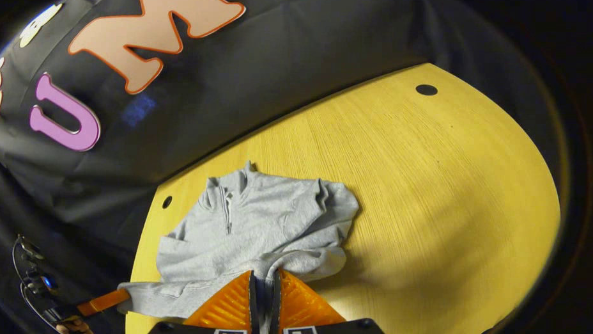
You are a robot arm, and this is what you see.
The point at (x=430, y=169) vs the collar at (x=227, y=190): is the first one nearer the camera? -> yes
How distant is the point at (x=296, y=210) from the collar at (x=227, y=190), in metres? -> 0.246 m
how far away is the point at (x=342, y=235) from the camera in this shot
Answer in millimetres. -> I'd estimate 271 mm.
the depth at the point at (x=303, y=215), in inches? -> 10.9 in, roughly.
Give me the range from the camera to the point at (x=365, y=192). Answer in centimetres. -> About 32.9 cm.
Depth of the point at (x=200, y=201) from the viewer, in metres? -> About 0.457 m from the camera.
